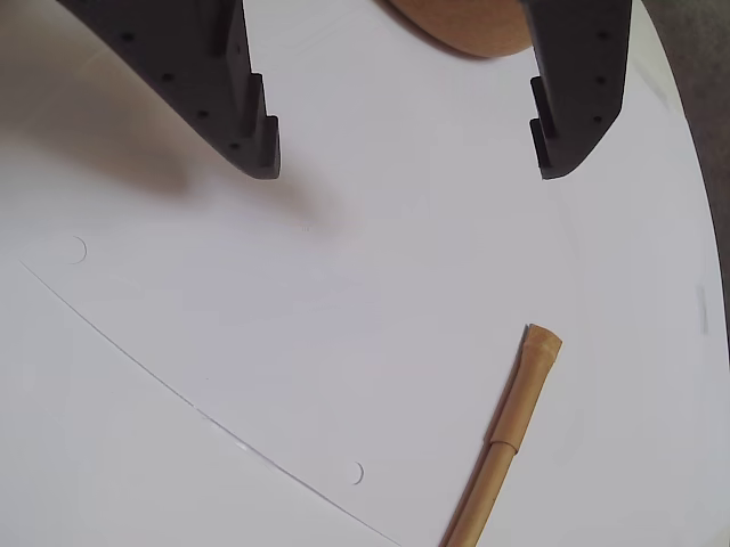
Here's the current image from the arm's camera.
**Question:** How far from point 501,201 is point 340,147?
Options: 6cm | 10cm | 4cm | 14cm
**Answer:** 14cm

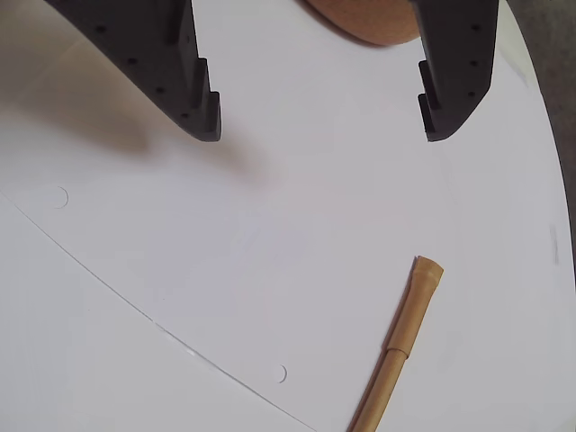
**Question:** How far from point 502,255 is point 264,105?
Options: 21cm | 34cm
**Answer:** 34cm

